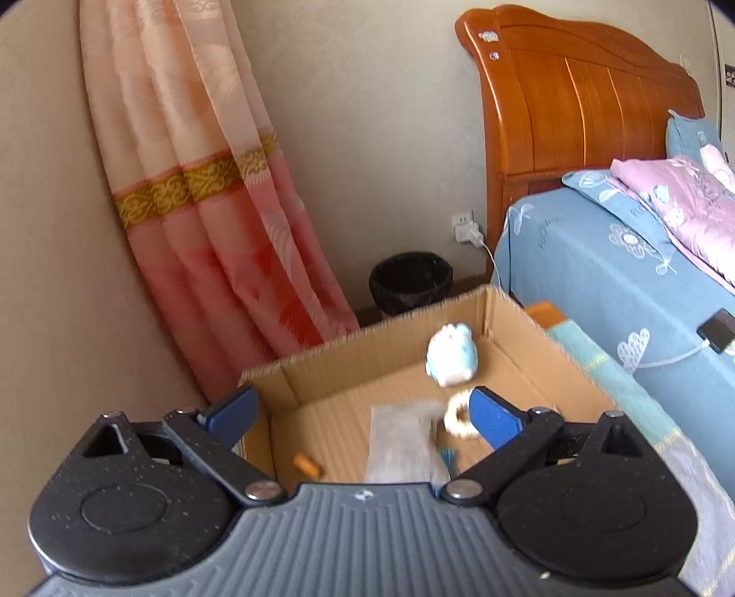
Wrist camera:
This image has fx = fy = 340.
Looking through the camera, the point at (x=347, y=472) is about 25.9 cm away.
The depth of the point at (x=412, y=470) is 23.2 cm.
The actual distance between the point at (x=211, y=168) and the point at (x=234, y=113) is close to 10.7 cm.
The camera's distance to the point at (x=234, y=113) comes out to 48.6 cm.
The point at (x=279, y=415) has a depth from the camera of 31.5 cm.
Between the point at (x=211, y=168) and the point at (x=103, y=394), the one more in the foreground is the point at (x=103, y=394).
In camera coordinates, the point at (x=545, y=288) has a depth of 85.5 cm.
